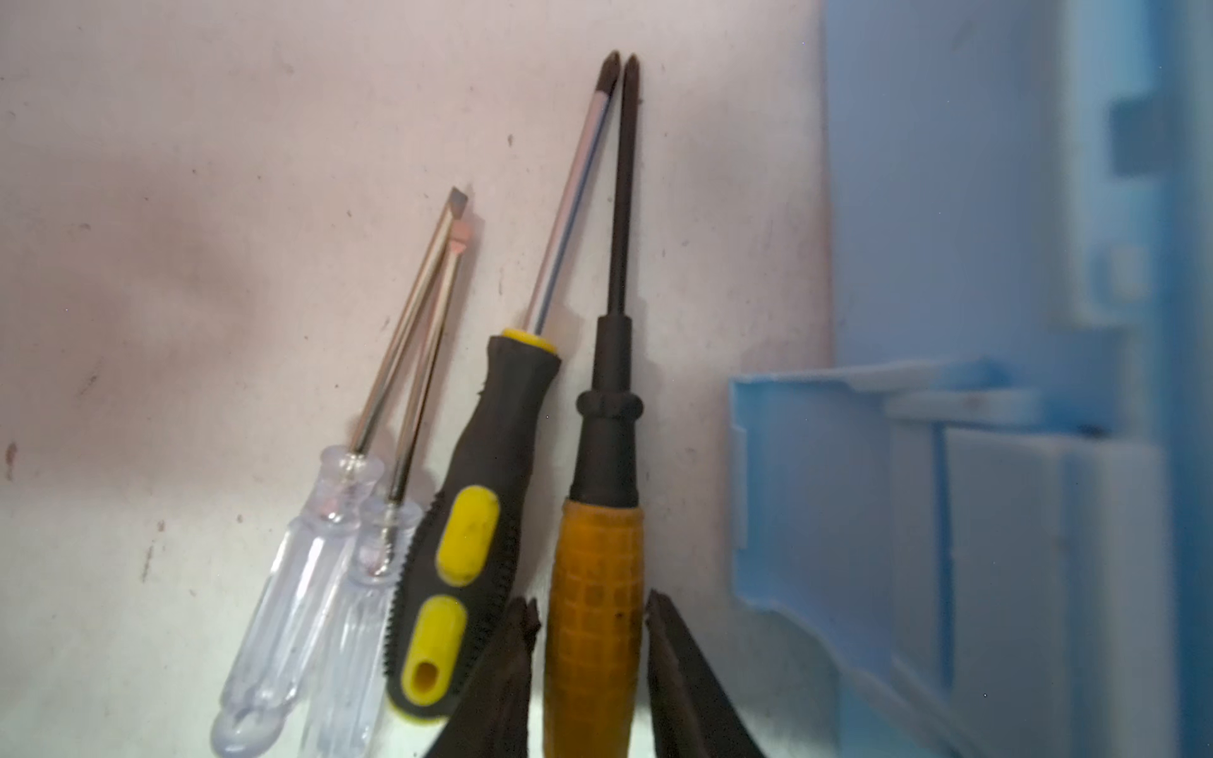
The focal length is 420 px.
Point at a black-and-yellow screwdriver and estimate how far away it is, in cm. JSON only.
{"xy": [472, 512], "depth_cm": 9.3}
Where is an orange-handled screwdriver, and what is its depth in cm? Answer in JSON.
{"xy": [597, 545], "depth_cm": 9.1}
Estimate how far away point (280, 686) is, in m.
0.118
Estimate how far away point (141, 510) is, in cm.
12.5
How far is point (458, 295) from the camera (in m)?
0.116
